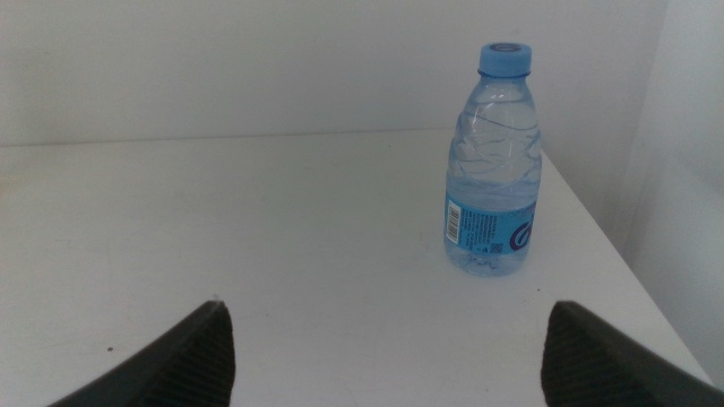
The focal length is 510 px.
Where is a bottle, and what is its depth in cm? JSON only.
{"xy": [493, 162], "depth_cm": 34.3}
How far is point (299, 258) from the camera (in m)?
0.424
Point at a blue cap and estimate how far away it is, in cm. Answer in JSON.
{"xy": [503, 55], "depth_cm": 30.9}
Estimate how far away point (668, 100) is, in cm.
56.5
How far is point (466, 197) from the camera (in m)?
0.361
